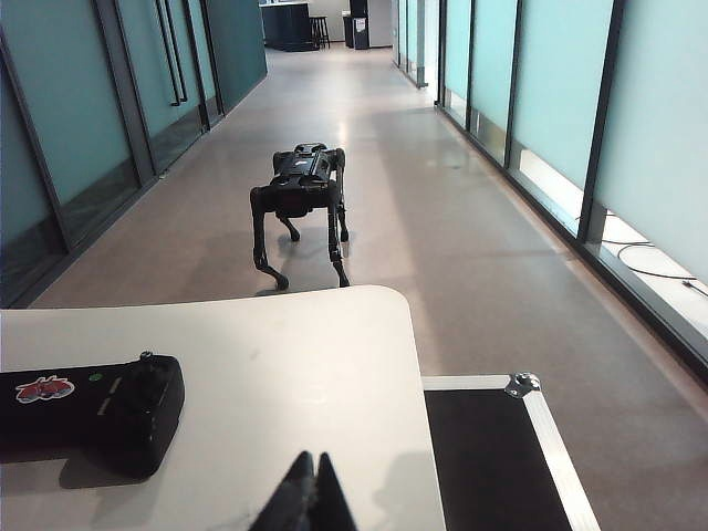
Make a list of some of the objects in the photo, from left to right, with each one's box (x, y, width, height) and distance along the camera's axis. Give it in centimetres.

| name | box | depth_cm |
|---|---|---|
| black electronic device | [0, 352, 185, 126] | 38.1 |
| black quadruped robot | [250, 143, 100, 147] | 189.5 |
| black counter | [261, 3, 55, 49] | 772.5 |
| black bar stool | [310, 15, 21, 34] | 780.6 |
| black trash bin | [343, 14, 11, 35] | 764.8 |
| black trash bin | [353, 17, 16, 33] | 763.4 |
| black flight case | [423, 373, 177, 158] | 58.3 |

